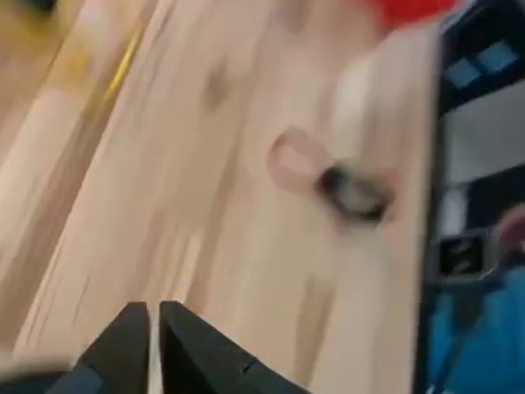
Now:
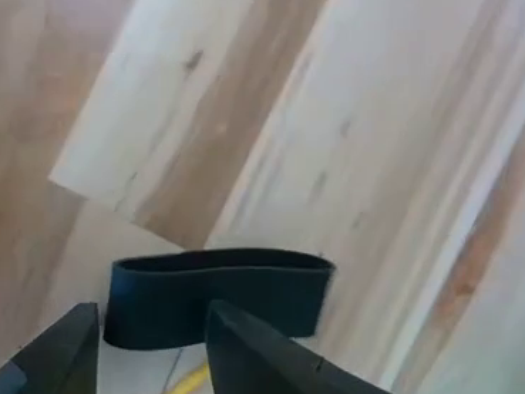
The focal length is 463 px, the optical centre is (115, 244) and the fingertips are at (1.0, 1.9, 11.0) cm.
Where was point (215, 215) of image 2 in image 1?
[17, 338]
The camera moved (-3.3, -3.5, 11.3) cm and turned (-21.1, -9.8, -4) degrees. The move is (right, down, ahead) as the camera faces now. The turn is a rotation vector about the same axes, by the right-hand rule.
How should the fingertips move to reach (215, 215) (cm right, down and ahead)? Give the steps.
Same point in image 1: (17, 338)
Lens distortion: small
Without the rotation = (17, 338) rotated by (21.1, 9.8, 4) degrees = (98, 161)
Shift in x = 98 - 215 = -117 px
Pixels from centre = 98 - 115 = -17 px
Depth = (focal length * move right - pixels from centre * move ahead) / shift = (463 * (-3.3) - (-17) * 11.3) / (-117) = (-1527.9 - (-192.1)) / (-117) = -1335.8 / (-117) = 11.4 cm
Right of the camera = (x - centre x) * depth / focal length = (215 - 115) * 11.4 / 463 = 2.5 cm
Down from the camera = (y - centre y) * depth / focal length = (215 - 244) * 11.4 / 463 = -0.7 cm
From the fingertips = (right, down, depth) - fingertips = (2.5, -0.7, 11.4) - (1.0, 1.9, 11.0) = (1.5, -2.6, 0.4) cm
Between the fingers? no
